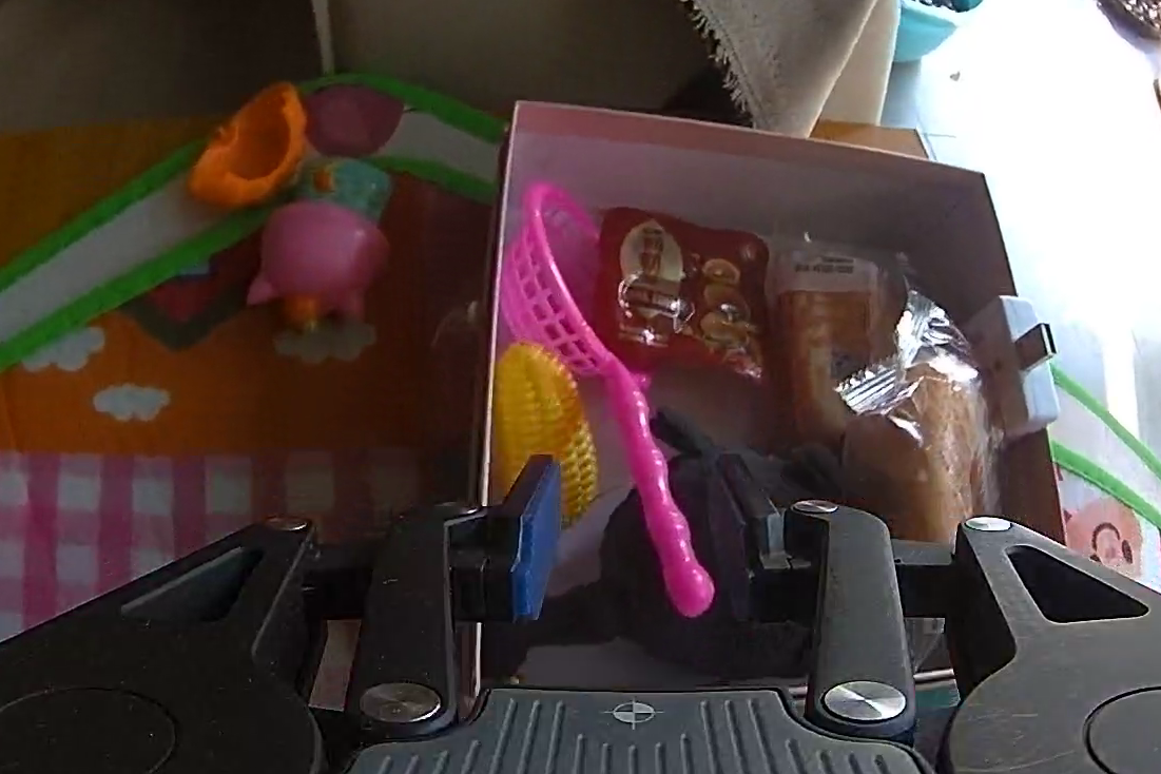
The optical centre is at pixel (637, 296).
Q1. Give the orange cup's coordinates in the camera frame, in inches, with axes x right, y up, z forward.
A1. [-6.3, 2.3, 11.8]

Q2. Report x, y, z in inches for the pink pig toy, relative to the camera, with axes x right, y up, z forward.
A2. [-4.6, 0.3, 10.7]

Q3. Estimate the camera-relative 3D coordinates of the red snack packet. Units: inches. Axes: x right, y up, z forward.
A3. [0.8, 0.0, 12.0]

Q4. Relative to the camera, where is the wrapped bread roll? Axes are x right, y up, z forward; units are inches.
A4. [3.0, -1.0, 9.2]

